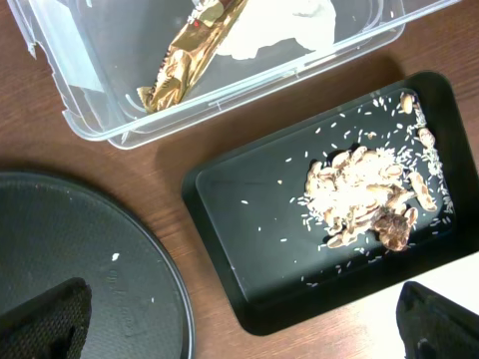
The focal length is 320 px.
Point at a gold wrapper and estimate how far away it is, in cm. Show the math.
Pixel: (195, 45)
Edge pixels: (174, 39), (207, 63)
Apparent span = √((207 − 174)² + (63 − 39)²) = 41 px
Real span ≈ 3.5 cm
Depth = focal length × real span / apparent span = 320 × 3.5 / 41 = 27.3 cm
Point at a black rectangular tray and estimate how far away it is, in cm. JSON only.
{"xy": [289, 279], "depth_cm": 35.7}
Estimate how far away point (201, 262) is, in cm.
35.4
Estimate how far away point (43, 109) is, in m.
0.334
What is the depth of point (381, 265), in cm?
34.8
